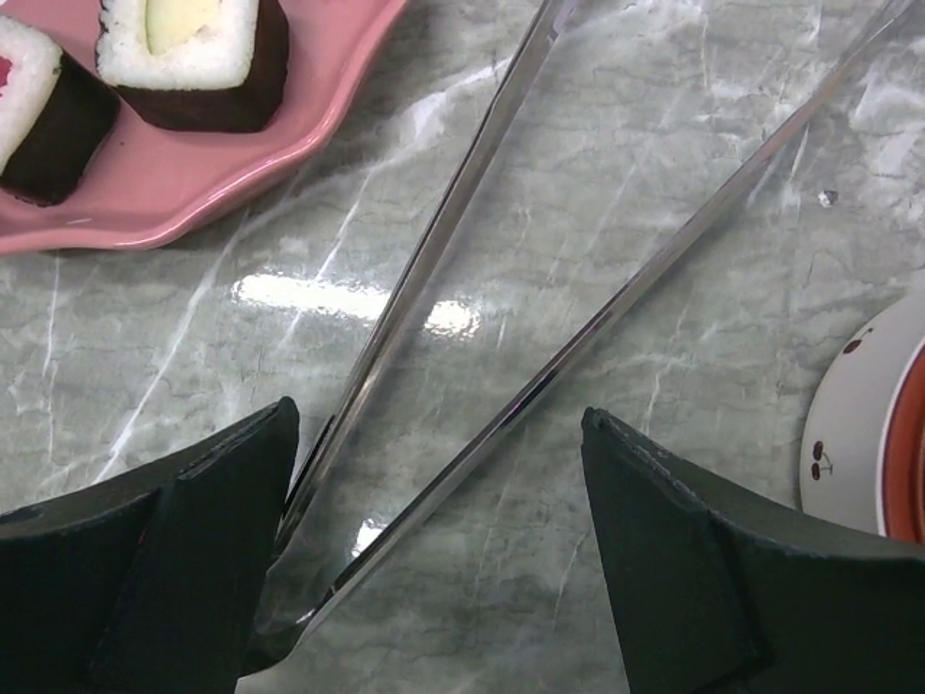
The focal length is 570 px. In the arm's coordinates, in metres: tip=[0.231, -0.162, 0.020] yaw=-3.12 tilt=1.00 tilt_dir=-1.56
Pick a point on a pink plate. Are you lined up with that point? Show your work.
Pink plate: at (155, 184)
Going straight down, the gripper lands at: (439, 418)
Error right in the image: about -0.084 m
Error up in the image: about 0.068 m
Image right, in the arm's axes = (cos(yaw), sin(yaw)) = (cos(-3.12), sin(-3.12)) = (-1.000, -0.022)
Image up, in the arm's axes = (-sin(yaw), cos(yaw)) = (0.022, -1.000)
Move = error right * image right + error up * image up = -0.084 * (-1.000, -0.022) + 0.068 * (0.022, -1.000) = (0.085, -0.066) m
Goal = tip + move = (0.231, -0.162) + (0.085, -0.066) = (0.316, -0.228) m
Length of the move = sqrt(0.085^2 + (-0.066)^2) = 0.108 m
Lined up (within 0.02 m)? 0.108 >= 0.02, so no
